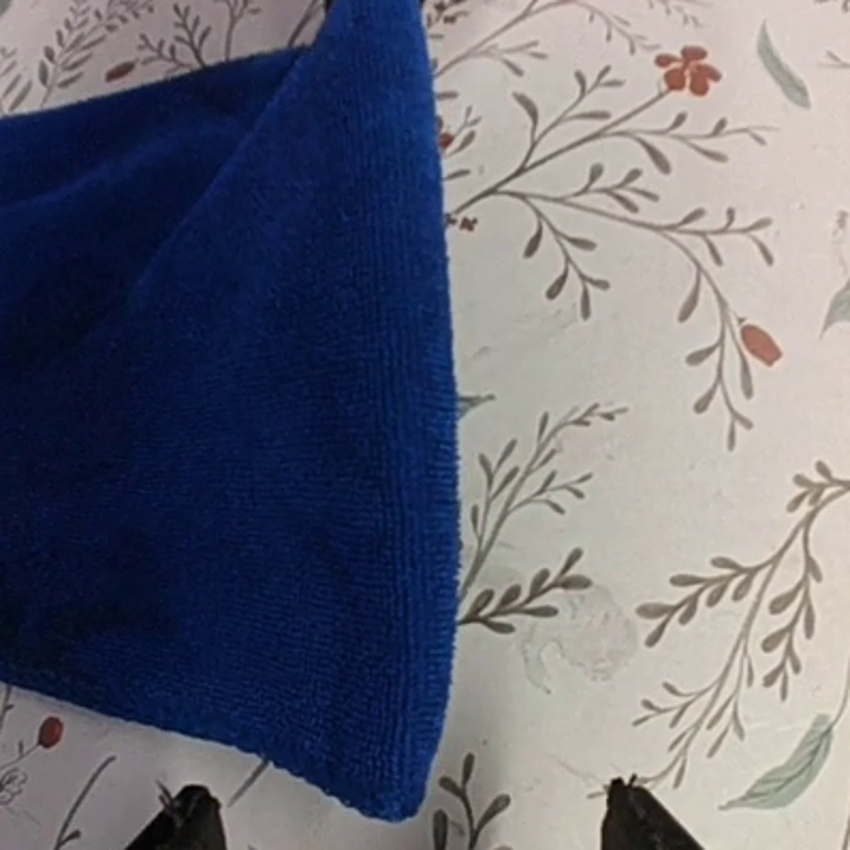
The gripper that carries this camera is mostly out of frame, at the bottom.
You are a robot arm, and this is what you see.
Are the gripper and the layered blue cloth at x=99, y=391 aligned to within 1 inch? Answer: no
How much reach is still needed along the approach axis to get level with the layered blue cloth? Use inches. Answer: approximately 2.9 inches
